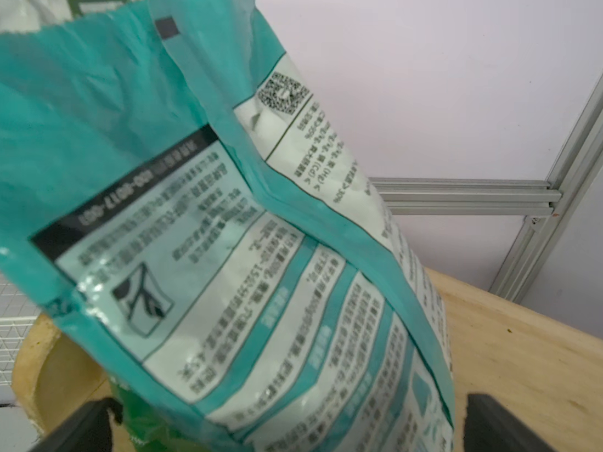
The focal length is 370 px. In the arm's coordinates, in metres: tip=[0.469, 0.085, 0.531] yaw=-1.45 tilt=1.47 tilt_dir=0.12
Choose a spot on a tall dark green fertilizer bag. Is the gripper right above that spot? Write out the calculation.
Tall dark green fertilizer bag: at (120, 143)
Going straight down, the gripper lands at: (286, 416)
Gap right in the image ≈ -0.043 m
Gap up in the image ≈ 0.023 m
Image right, in the arm's axes = (cos(yaw), sin(yaw)) = (cos(-1.45), sin(-1.45)) = (0.121, -0.993)
Image up, in the arm's axes = (-sin(yaw), cos(yaw)) = (0.993, 0.121)
Move = gap right × image right + gap up × image up = -0.043 × (0.121, -0.993) + 0.023 × (0.993, 0.121) = (0.018, 0.045) m
New position = tip + move = (0.469, 0.085) + (0.018, 0.045) = (0.487, 0.130) m
Distance to move = √(0.018² + 0.045²) = 0.048 m
Lined up (within 0.02 m)? 0.048 ≥ 0.02, so no
